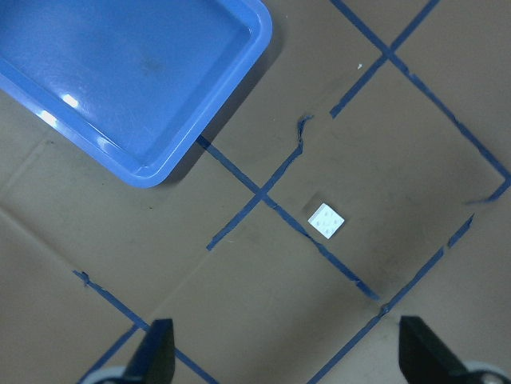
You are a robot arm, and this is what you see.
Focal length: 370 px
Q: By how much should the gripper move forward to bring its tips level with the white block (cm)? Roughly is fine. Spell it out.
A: Thirty-one centimetres
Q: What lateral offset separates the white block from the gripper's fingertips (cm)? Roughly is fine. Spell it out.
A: Right: seven centimetres
